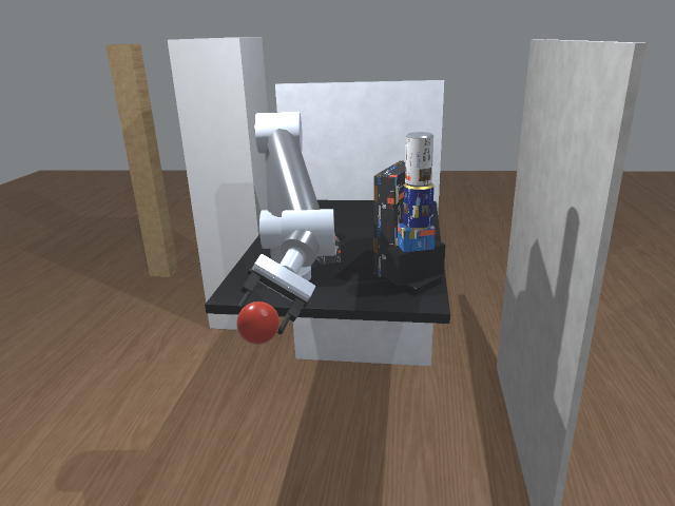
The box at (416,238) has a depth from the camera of 4 feet.
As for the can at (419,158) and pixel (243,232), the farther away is pixel (243,232).
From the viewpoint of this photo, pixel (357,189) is 7 feet away.
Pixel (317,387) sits 7 feet from the camera.
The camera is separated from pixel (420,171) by 4 feet.
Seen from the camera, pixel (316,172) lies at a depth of 7 feet.
